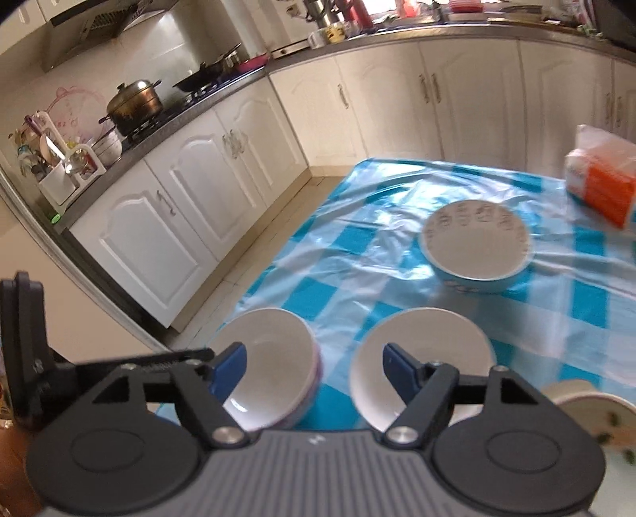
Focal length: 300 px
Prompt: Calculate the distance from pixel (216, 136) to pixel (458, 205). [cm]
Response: 115.6 centimeters

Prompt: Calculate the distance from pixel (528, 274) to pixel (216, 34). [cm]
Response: 197.0 centimeters

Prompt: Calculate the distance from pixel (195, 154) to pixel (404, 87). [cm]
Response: 89.9 centimeters

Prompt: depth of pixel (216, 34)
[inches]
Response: 49.5 inches

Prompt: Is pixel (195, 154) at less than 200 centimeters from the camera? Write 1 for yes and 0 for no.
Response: 1

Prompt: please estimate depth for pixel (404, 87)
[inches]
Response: 39.1 inches

